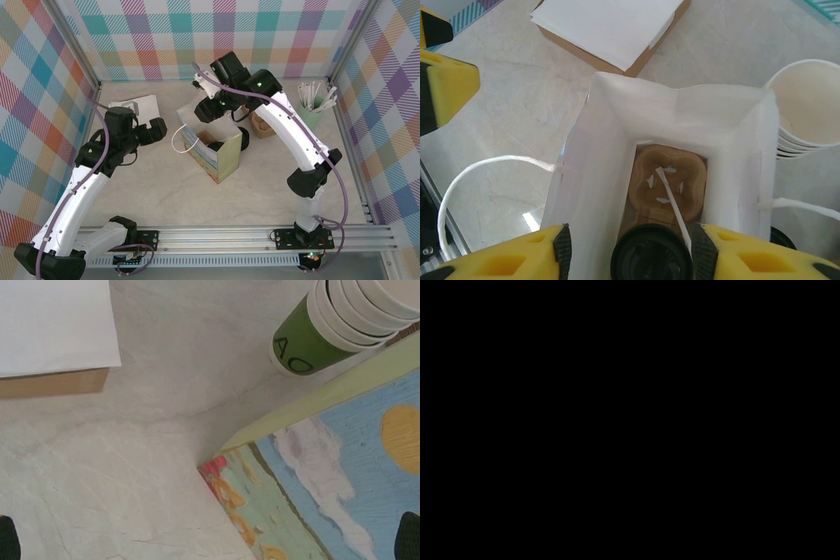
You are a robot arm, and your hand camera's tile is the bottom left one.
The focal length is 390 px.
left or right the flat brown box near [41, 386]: left
